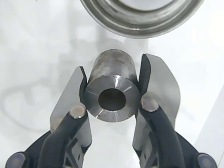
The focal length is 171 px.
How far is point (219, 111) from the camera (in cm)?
81.6
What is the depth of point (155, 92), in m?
0.091
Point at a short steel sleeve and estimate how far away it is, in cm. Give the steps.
Location: (111, 93)
Edges: (88, 79), (139, 92)
Span in pixels = √((139 - 88)² + (92 - 79)²) = 53 px
True span ≈ 3.0 cm
Depth = focal length · true span / span in pixels = 171 · 3.0 / 53 = 9.7 cm
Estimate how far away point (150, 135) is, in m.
0.074
